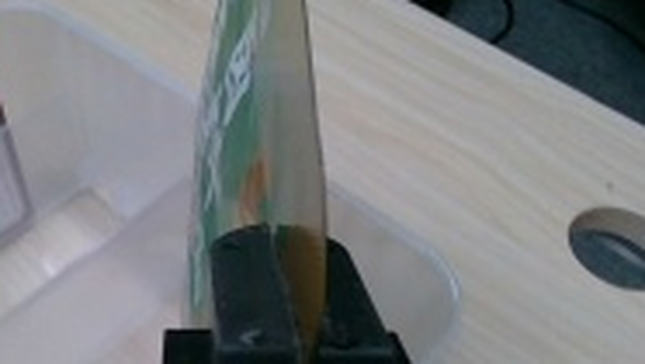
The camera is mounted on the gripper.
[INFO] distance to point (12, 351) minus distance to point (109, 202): -0.111 meters
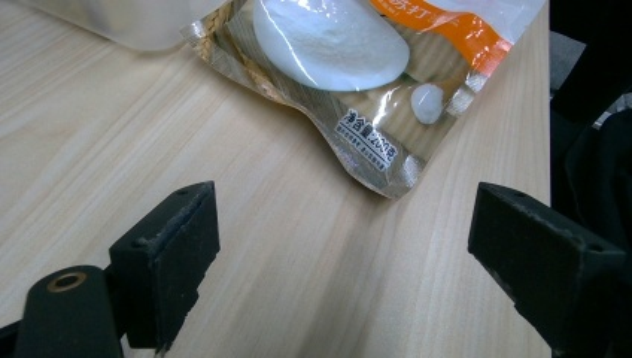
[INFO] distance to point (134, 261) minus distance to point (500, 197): -0.024 meters
